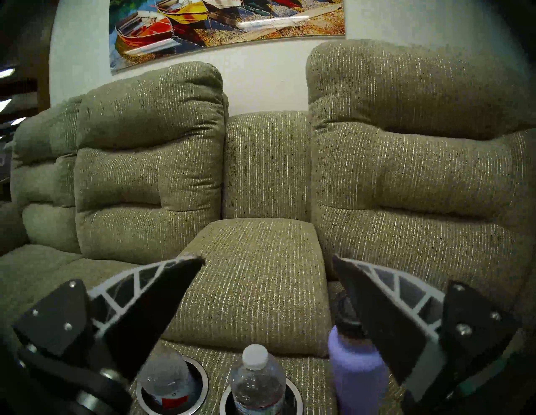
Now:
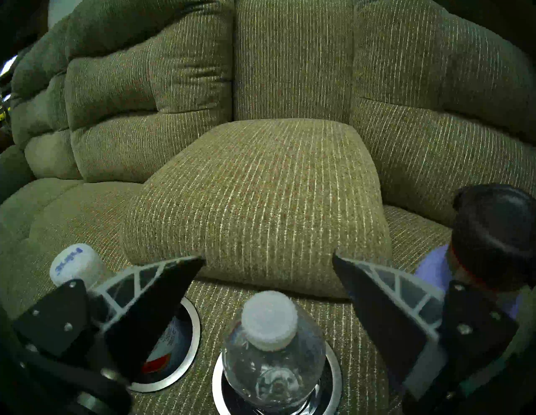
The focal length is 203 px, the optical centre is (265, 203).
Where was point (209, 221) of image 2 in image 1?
[214, 306]
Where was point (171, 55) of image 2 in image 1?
[177, 167]
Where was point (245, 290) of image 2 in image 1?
[237, 353]
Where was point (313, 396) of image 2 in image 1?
out of view
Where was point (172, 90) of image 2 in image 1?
[176, 194]
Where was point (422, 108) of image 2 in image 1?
[360, 210]
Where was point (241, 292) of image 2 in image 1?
[234, 355]
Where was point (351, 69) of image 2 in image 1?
[310, 179]
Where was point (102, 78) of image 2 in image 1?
[113, 173]
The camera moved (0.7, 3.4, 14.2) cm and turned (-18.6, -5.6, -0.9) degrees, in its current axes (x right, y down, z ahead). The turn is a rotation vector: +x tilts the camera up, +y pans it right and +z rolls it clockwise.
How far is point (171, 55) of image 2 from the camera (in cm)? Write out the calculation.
Same point in image 1: (177, 167)
Lens distortion: too large to triangulate
Estimated depth ≈ 40.6 cm
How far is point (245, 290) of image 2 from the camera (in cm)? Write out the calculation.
Same point in image 1: (237, 353)
Lens distortion: too large to triangulate
Estimated depth ≈ 22.0 cm
